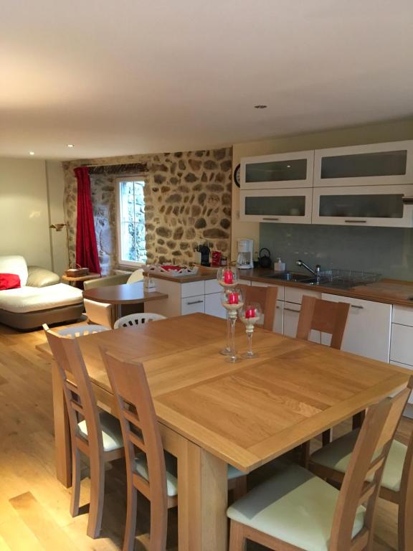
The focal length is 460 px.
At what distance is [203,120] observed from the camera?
369 cm

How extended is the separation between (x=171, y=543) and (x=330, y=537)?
0.95 metres

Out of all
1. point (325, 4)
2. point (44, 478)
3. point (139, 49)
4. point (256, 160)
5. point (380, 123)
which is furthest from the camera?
point (256, 160)

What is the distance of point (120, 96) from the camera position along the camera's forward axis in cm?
292

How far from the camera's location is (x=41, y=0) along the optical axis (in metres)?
1.58

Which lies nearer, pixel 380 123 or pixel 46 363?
pixel 380 123

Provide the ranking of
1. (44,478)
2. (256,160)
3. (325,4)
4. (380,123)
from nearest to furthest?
(325,4) < (44,478) < (380,123) < (256,160)

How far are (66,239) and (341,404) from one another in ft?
22.6

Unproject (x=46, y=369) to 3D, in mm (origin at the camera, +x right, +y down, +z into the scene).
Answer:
(-1559, 910, 4480)

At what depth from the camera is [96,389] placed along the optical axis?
2.13 m

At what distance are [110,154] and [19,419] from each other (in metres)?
4.08

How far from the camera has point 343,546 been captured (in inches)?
58.2

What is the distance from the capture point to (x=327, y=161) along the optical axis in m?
4.02

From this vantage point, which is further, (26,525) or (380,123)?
(380,123)

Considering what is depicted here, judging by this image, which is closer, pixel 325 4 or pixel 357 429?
pixel 325 4

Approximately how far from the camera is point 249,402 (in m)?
1.79

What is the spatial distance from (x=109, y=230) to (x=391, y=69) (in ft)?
18.9

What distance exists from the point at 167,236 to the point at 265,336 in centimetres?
375

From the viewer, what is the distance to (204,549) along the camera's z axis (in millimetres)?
1647

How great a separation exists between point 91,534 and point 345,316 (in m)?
1.71

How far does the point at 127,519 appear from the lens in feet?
6.60

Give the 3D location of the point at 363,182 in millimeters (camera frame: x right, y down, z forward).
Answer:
(1279, -754, 3742)

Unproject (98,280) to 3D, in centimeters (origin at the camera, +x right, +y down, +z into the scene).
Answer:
(-139, 7, 595)
